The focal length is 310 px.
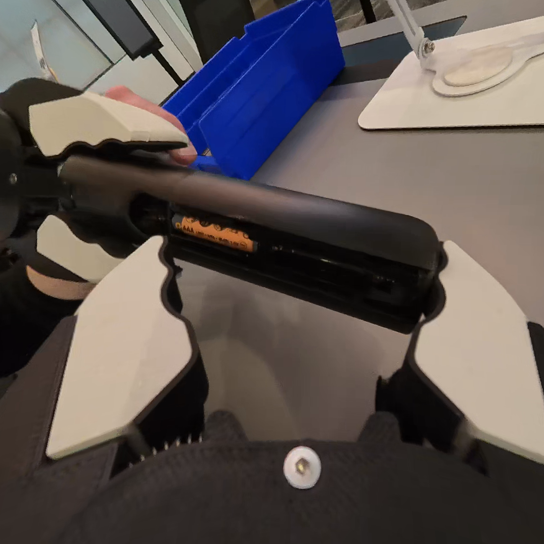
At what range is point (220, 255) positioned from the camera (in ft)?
0.426

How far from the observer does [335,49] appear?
440 millimetres

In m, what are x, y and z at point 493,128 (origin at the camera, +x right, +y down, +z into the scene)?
(0.194, -0.126, 0.242)

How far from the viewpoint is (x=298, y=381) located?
225 mm

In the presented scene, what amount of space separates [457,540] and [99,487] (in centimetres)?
5.5

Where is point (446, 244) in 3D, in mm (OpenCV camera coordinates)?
(66, -11, 108)

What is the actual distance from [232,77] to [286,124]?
20.9 centimetres

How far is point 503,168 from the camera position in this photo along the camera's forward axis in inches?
8.54

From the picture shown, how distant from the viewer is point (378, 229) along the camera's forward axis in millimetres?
100

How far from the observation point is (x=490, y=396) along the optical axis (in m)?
0.062

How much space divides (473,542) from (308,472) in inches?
0.97

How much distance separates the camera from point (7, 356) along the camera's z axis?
39.5 cm

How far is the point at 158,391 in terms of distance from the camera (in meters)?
0.069

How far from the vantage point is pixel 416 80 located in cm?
33.5

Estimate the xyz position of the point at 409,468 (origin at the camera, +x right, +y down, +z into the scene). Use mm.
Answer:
(23, 31, 50)
